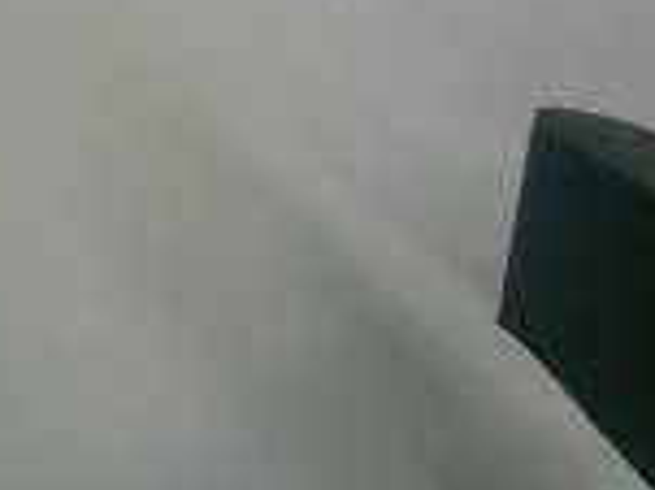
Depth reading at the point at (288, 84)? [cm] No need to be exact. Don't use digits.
sixteen centimetres
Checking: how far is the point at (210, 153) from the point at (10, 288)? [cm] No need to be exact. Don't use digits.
four centimetres
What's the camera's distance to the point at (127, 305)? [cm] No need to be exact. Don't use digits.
fifteen centimetres
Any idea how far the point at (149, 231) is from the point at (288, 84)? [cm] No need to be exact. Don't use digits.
three centimetres
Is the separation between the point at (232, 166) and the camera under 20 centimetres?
yes
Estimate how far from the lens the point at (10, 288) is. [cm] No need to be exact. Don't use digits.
fifteen centimetres
